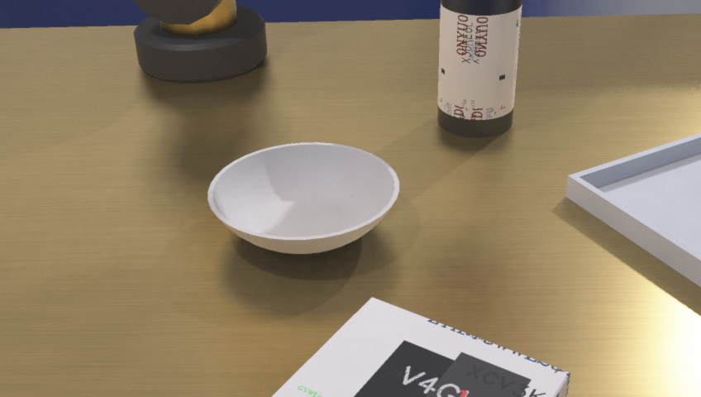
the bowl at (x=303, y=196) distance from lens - 559 mm
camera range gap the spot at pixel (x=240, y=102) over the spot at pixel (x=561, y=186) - 132 mm
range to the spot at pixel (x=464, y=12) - 587 mm
